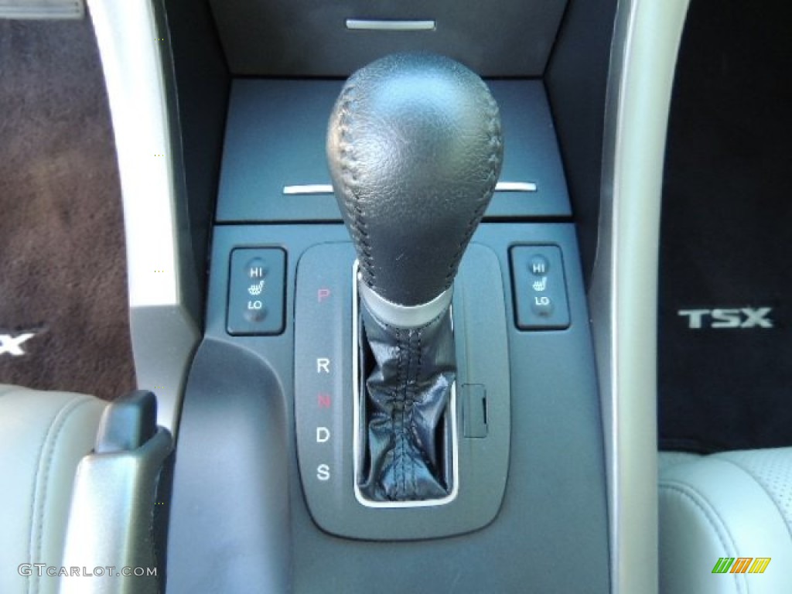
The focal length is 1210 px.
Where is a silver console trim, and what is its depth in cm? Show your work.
Pixel: (329, 189)
Opposite edges: (284, 189), (535, 186)
Span in the image = sqrt((535 - 284)**2 + (189 - 186)**2) = 251 px
Physical span ~ 14.5 cm
Distance from the camera = focal length * physical span / span in the image = 1210 * 14.5 / 251 = 69.9 cm
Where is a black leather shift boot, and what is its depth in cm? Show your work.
Pixel: (405, 409)
Opposite edges: (404, 500), (407, 330)
Span in the image = sqrt((407 - 404)**2 + (500 - 330)**2) = 170 px
Physical span ~ 8.8 cm
Distance from the camera = focal length * physical span / span in the image = 1210 * 8.8 / 170 = 62.6 cm
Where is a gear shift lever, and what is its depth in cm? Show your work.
Pixel: (409, 247)
Opposite edges: (400, 500), (416, 54)
Span in the image = sqrt((416 - 400)**2 + (500 - 54)**2) = 446 px
Physical span ~ 17.8 cm
Distance from the camera = focal length * physical span / span in the image = 1210 * 17.8 / 446 = 48.3 cm
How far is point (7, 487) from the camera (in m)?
0.62
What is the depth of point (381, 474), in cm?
63.4
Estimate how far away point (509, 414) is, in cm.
65.2
